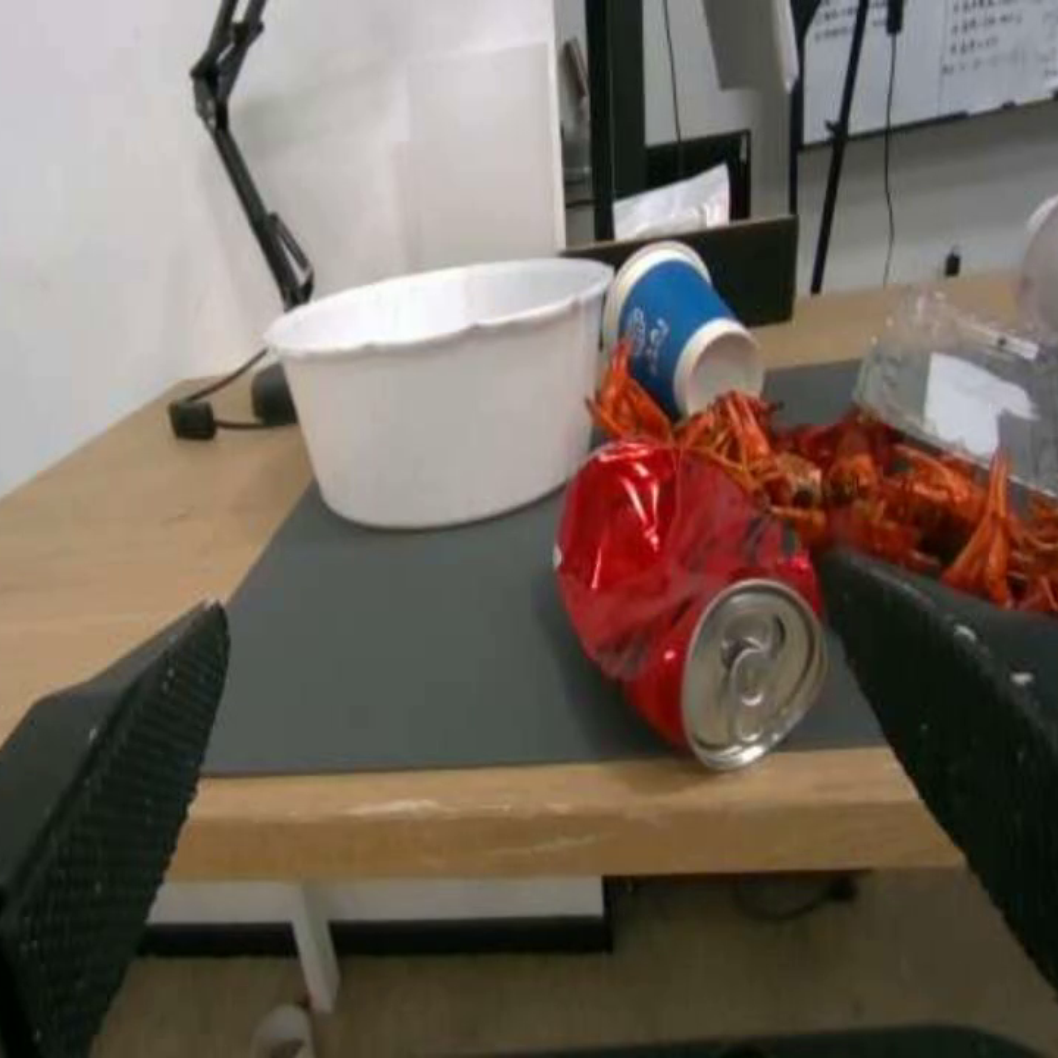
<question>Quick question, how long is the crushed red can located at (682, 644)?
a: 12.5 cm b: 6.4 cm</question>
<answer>a</answer>
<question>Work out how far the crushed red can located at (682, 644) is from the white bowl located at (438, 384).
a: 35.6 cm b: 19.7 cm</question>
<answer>b</answer>
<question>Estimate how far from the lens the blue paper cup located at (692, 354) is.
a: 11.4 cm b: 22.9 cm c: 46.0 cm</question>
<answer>c</answer>
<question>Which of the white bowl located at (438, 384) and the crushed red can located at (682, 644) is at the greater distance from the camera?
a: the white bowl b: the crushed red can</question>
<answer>a</answer>
